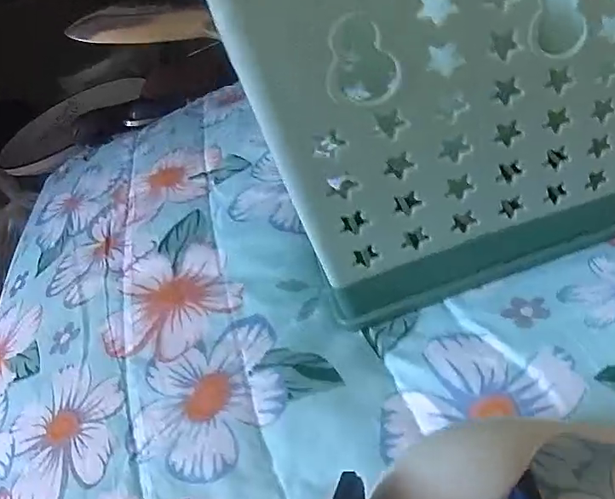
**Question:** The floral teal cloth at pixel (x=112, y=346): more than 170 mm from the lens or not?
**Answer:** Yes

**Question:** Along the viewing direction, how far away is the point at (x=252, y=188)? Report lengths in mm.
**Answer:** Roughly 269 mm from the viewpoint.

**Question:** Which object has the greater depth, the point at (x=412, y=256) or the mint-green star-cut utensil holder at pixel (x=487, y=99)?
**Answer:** The point at (x=412, y=256) is more distant.

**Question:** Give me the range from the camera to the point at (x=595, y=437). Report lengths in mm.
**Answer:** I'd estimate 126 mm.

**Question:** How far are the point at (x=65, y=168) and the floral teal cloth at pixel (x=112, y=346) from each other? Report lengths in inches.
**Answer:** That's roughly 8.9 in.

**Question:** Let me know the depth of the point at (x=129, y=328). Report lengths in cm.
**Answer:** It's 22.3 cm away.

